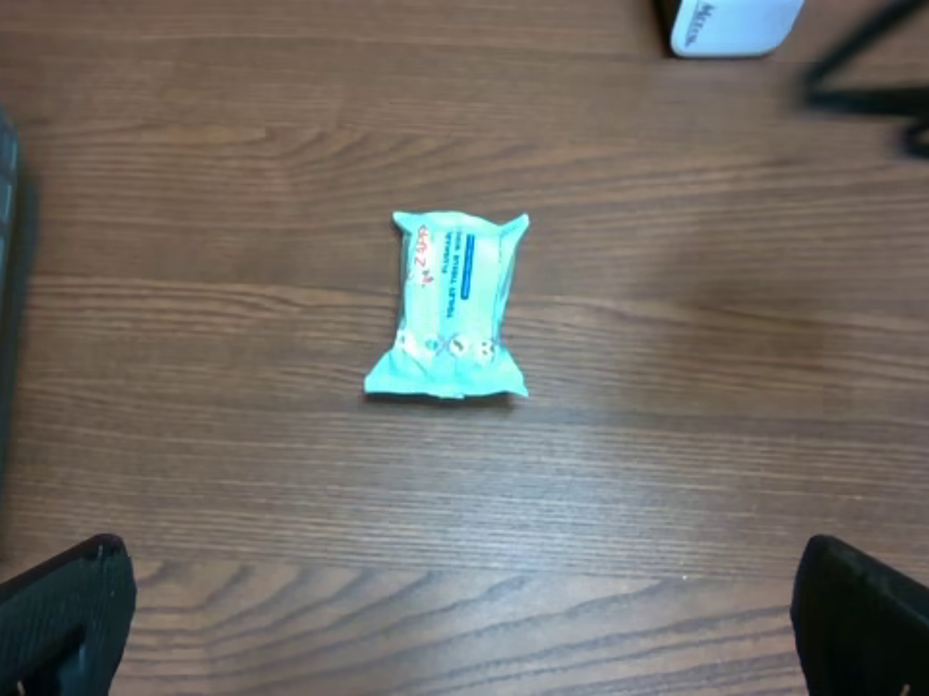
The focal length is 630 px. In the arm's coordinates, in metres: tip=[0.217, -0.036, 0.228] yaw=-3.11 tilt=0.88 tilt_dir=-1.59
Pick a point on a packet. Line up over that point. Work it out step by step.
Packet: pixel (448, 360)
Spot straight below the gripper: (420, 613)
Offset right in the image ≈ 0.011 m
Offset up in the image ≈ 0.127 m
Image right, in the arm's axes = (cos(yaw), sin(yaw)) = (cos(-3.11), sin(-3.11)) = (-1.000, -0.032)
Image up, in the arm's axes = (-sin(yaw), cos(yaw)) = (0.032, -1.000)
Move = offset right · image right + offset up · image up = 0.011 · (-1.000, -0.032) + 0.127 · (0.032, -1.000) = (-0.007, -0.127) m
Goal = tip + move = (0.217, -0.036) + (-0.007, -0.127) = (0.210, -0.163) m
Length of the move = √((-0.007)² + (-0.127)²) = 0.127 m
Already lined up (within 0.02 m)? 0.127 ≥ 0.02, so no
